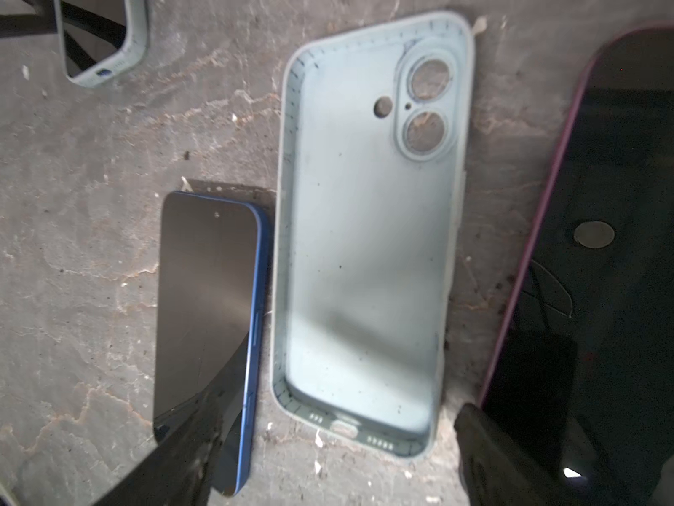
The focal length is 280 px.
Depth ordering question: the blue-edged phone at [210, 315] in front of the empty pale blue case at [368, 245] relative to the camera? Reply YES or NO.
NO.
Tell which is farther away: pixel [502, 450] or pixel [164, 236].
Pixel [164, 236].
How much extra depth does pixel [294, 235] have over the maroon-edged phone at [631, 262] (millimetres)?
55 mm.
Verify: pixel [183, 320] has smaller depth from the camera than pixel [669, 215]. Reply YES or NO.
NO.
